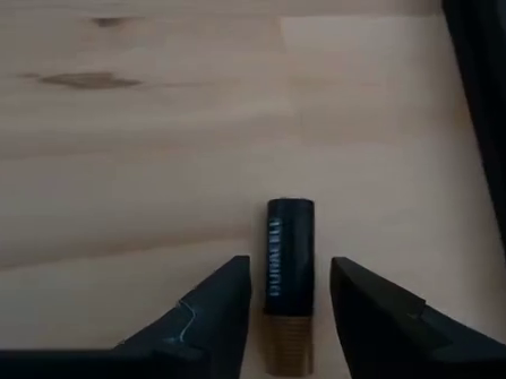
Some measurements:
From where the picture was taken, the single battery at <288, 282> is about 0.10 m away.
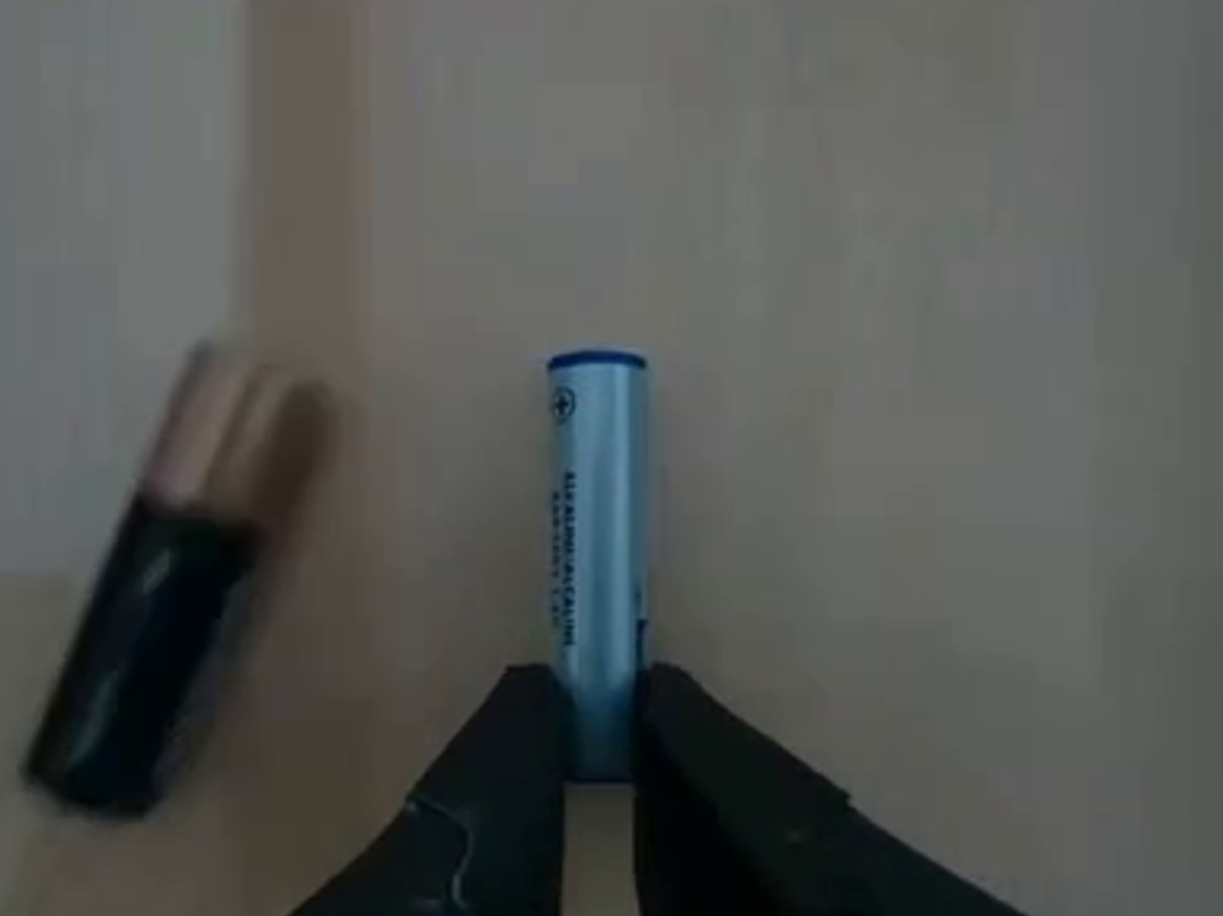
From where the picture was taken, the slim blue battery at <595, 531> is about 0.10 m away.
